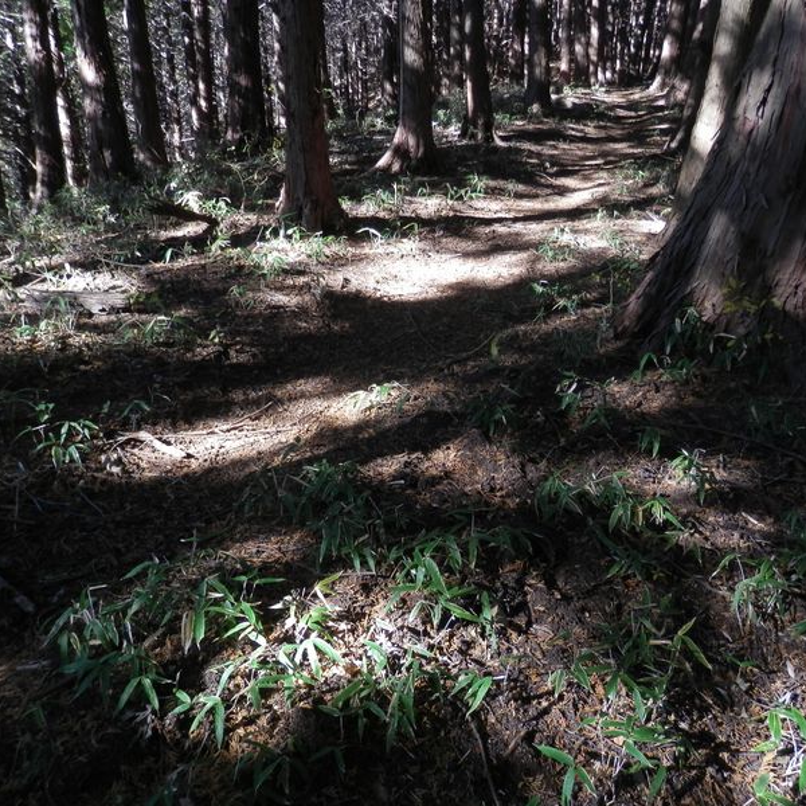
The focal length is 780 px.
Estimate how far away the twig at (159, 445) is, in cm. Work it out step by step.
Edge pixels: (117, 436), (194, 457)
Real size ~ 31.9 cm
Apparent size = sqrt((194 - 117)**2 + (457 - 436)**2) = 80 px
Distance = focal length * real size / apparent size = 780 * 31.9 / 80 = 311.0 cm
